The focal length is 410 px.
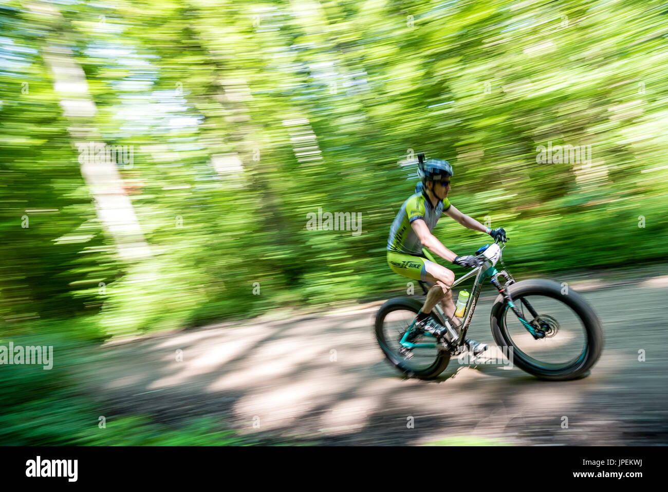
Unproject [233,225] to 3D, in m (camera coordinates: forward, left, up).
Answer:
(7.53, 1.85, 0.37)

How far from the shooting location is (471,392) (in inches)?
142

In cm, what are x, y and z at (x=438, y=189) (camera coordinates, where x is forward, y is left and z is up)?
(373, -95, 52)

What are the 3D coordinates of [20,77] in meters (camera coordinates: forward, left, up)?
(6.73, 5.16, 2.77)

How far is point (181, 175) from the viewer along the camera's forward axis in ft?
24.9

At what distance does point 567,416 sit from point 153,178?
724 cm

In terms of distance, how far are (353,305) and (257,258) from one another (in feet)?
6.54

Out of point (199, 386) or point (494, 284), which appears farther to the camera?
point (199, 386)

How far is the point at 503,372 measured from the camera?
12.7 ft

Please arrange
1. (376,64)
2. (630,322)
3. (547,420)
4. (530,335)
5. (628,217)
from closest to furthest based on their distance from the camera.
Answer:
(547,420)
(530,335)
(630,322)
(628,217)
(376,64)

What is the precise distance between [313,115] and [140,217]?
370 cm

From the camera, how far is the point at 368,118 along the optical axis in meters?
7.31

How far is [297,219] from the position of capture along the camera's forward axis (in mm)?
7512

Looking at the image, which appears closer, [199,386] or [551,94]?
[199,386]

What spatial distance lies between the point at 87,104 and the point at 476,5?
22.6ft

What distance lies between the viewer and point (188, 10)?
7363 mm

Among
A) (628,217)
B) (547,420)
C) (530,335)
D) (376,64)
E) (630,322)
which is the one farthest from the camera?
(376,64)

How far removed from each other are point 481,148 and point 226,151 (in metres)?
4.56

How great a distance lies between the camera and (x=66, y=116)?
23.3ft

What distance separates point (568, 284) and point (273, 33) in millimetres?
6420

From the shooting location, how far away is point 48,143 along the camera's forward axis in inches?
274

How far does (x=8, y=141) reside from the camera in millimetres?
6594
